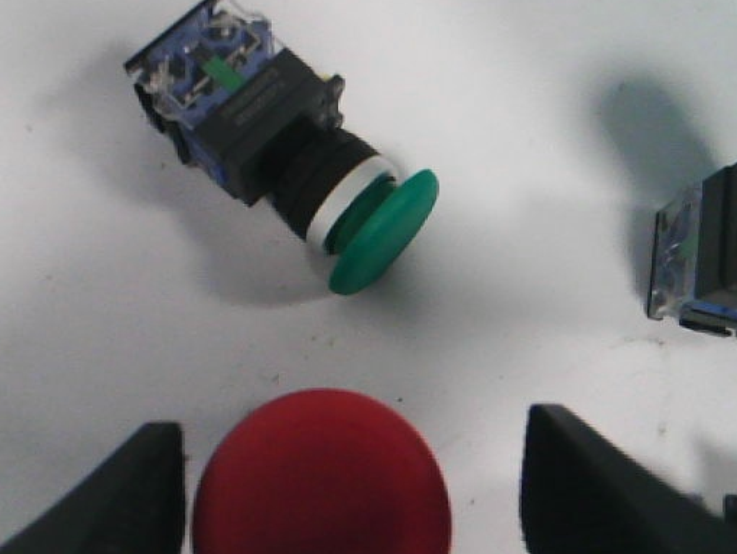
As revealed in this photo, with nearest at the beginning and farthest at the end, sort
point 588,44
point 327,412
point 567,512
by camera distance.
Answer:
point 567,512, point 327,412, point 588,44

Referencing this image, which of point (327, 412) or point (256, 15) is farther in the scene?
point (256, 15)

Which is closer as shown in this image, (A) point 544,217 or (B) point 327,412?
(B) point 327,412

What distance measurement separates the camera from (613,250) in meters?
0.212

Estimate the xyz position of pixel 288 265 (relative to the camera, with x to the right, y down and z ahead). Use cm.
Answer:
(-2.3, -0.3, 20.5)

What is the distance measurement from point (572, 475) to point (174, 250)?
14.2 centimetres

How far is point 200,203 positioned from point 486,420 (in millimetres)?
103

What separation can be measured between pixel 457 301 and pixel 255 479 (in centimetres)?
10.4

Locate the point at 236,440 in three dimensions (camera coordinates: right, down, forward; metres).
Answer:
(-0.022, 0.027, 0.118)

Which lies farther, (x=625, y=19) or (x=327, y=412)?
(x=625, y=19)

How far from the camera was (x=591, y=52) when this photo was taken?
0.749 feet

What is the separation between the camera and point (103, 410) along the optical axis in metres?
0.192

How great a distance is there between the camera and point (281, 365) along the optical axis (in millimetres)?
198

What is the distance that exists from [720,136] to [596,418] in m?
0.099

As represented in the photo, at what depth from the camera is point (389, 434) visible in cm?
11.8

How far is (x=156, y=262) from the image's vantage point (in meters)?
0.203

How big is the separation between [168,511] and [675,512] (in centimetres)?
7.0

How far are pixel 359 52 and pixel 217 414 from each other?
11.8 cm

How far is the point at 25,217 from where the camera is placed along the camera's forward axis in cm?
20.3

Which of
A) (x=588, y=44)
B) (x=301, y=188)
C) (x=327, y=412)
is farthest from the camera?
(x=588, y=44)

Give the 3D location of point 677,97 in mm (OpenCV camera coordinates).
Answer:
(99, -57, 226)

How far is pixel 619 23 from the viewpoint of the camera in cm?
23.2

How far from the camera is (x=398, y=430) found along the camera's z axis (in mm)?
119
